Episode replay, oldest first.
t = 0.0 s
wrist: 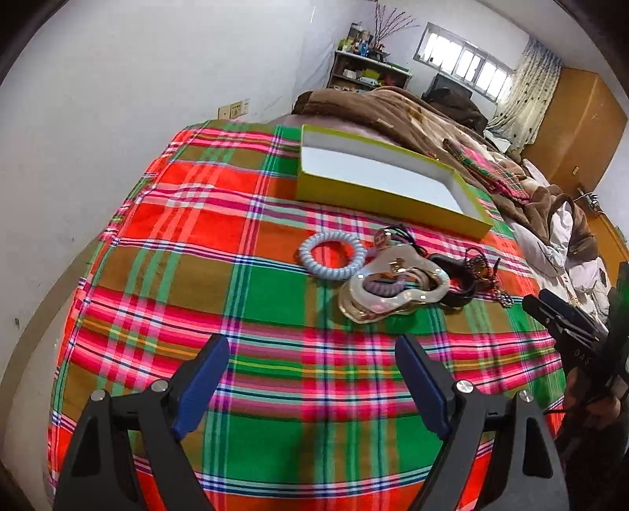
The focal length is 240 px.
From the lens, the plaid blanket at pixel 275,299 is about 17.2 cm away.
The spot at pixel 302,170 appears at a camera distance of 22.1 cm.
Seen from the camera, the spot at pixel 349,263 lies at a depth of 20.9 cm.
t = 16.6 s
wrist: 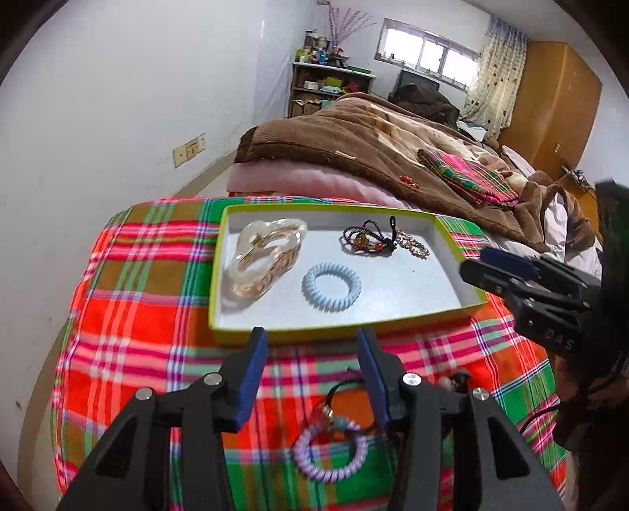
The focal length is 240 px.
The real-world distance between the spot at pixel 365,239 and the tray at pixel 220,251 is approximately 15.9 cm.
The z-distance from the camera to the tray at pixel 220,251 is 21.4 cm.
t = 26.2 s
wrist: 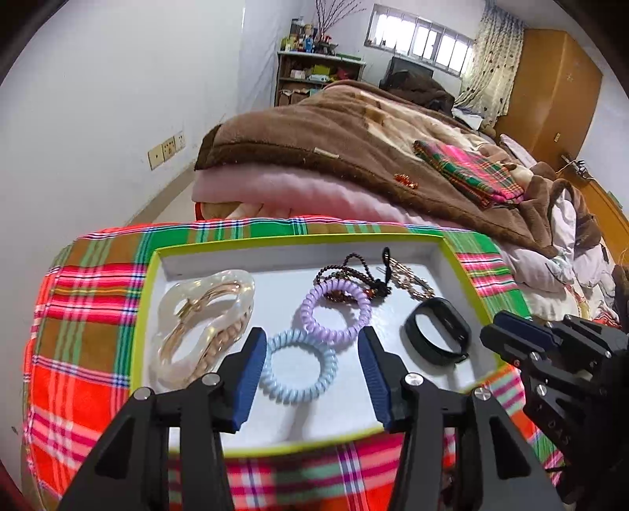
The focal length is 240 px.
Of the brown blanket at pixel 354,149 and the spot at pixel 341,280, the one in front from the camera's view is the spot at pixel 341,280.
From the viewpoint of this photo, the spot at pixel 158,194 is 90.6 cm away.
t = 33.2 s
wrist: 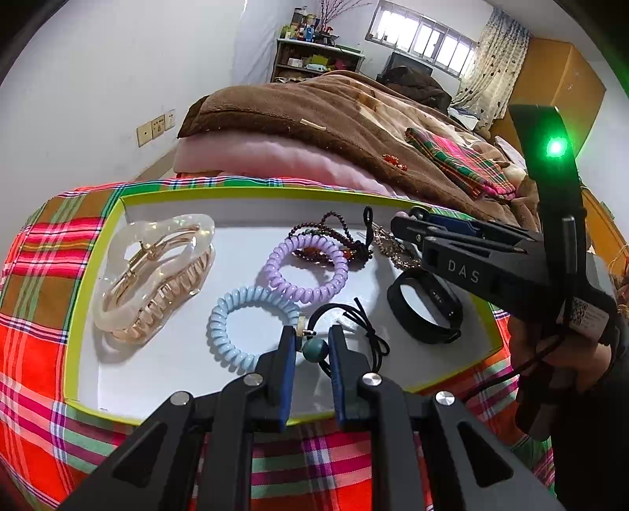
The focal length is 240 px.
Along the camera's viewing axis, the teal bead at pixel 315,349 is 11.4 cm out.
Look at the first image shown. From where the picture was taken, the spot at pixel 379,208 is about 25.2 cm away.
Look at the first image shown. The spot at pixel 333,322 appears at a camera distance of 17.2 cm.
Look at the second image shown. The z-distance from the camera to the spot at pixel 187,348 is 17.5 cm.
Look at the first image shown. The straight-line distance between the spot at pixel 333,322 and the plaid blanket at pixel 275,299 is 4.5 cm.
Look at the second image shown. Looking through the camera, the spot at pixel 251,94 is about 125.3 cm away.
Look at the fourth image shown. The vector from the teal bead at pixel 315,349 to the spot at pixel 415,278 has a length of 11.8 cm.
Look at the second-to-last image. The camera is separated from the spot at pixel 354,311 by 19.6 cm.
